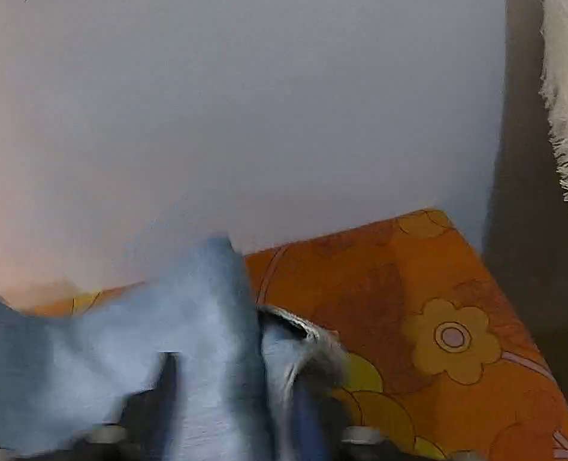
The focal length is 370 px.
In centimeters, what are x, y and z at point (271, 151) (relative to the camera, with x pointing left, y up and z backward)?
(0.7, 5.1, -23.6)

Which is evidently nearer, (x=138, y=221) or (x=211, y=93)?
(x=211, y=93)

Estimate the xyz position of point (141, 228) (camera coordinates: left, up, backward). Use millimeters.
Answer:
(102, 3, -255)

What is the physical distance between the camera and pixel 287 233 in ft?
0.900

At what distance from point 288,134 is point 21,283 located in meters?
0.254

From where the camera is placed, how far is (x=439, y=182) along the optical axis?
0.263 m

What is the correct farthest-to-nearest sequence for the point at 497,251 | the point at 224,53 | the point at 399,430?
the point at 497,251, the point at 224,53, the point at 399,430

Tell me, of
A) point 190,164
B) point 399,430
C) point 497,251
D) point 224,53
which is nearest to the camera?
point 399,430

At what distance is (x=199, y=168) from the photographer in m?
0.236

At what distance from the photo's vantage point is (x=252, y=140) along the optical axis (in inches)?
9.07

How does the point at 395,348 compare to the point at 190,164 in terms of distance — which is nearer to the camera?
the point at 395,348

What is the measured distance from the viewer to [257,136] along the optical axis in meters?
0.229

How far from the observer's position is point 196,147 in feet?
0.744

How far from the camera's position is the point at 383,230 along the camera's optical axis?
273mm

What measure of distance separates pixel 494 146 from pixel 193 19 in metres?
0.221

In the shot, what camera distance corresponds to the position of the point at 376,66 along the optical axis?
0.211 meters

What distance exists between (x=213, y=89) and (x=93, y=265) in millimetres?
167

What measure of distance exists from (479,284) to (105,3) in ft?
0.915

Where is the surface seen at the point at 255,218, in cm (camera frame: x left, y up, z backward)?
(2.0, 0.9, -26.4)

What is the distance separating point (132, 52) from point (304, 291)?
181 millimetres

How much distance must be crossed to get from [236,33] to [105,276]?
0.683 feet

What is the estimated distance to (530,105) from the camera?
0.214 metres
